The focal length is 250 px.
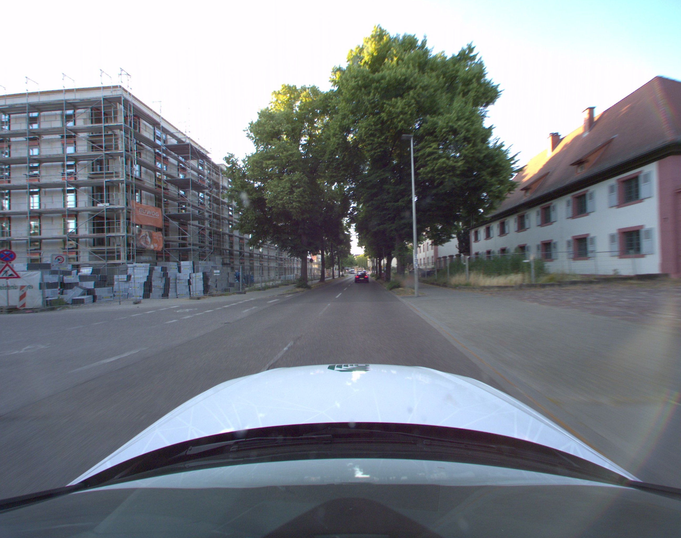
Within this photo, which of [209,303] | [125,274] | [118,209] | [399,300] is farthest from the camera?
[118,209]

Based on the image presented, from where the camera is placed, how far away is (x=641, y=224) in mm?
13809

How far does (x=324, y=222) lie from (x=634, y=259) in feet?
92.9

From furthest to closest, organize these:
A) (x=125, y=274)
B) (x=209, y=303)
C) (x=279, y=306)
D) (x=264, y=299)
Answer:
1. (x=125, y=274)
2. (x=264, y=299)
3. (x=209, y=303)
4. (x=279, y=306)

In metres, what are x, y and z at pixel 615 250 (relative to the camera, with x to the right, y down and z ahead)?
(16.14, -1.00, 15.20)

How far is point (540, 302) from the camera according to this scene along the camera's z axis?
8.97 m

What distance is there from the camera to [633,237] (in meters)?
16.4

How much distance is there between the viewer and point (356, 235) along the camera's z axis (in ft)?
141

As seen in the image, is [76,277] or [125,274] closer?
[76,277]

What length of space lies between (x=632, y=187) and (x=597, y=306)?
1512cm

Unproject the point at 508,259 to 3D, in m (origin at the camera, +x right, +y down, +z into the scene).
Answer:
(12.05, -0.62, 18.82)

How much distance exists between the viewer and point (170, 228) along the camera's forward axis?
24826mm

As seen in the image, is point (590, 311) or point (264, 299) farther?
point (264, 299)

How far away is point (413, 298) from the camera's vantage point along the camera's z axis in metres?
13.0

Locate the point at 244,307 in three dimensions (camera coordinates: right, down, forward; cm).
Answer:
(-464, 183, 1172)

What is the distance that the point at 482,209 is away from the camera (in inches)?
793

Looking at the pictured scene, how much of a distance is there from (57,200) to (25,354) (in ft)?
74.7

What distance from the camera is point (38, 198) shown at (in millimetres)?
19046

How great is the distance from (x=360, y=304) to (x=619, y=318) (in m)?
7.65

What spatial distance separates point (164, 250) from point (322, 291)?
47.6ft

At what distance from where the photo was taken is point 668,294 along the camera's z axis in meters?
8.67

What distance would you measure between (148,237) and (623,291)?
29236 mm

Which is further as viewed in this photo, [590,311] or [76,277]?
[76,277]
